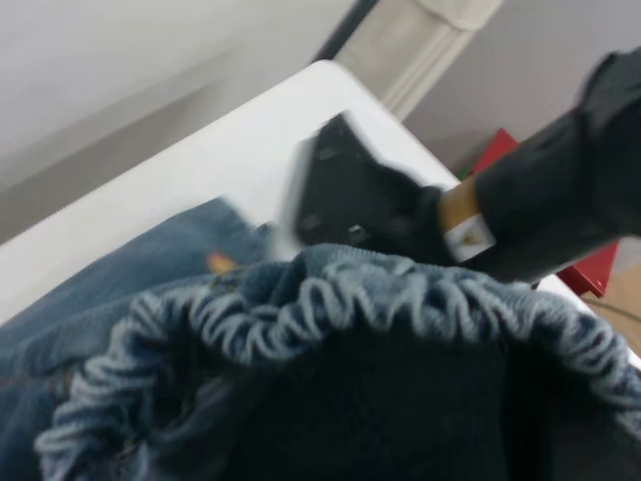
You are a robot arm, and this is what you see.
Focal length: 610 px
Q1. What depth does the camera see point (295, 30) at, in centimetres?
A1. roughly 78.7 centimetres

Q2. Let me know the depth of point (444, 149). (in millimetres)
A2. roughly 1356 millimetres

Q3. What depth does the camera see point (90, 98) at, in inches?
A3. roughly 19.6 inches

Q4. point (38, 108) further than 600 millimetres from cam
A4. no

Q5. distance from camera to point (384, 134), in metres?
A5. roughly 0.633 metres

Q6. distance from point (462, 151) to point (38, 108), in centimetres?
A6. roughly 103.8 centimetres

